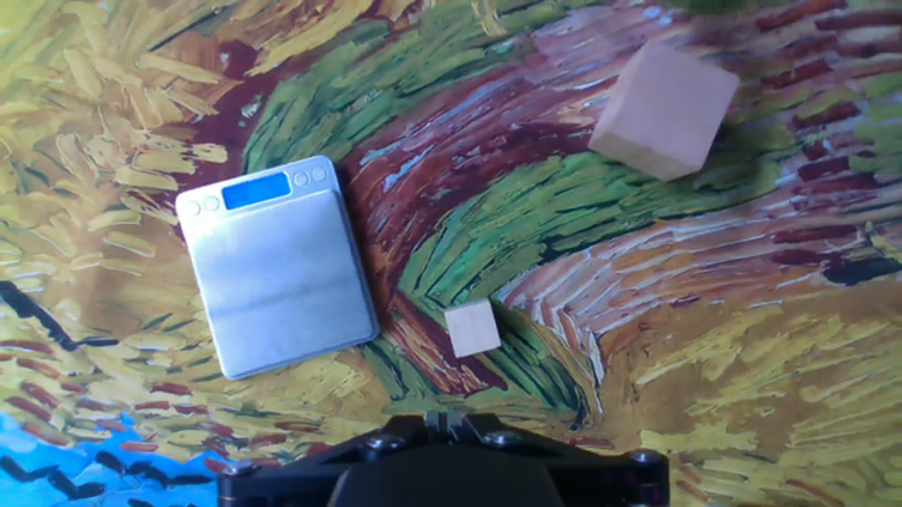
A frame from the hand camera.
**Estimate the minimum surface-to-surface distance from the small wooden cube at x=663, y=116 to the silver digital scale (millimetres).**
162 millimeters

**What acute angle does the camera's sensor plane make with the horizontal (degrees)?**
0°

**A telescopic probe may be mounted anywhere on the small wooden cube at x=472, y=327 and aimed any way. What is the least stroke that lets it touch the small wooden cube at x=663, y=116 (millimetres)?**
118 millimeters

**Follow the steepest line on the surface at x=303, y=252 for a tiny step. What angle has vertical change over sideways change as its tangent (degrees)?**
2°

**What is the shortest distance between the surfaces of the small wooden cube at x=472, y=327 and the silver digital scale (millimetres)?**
45 millimeters

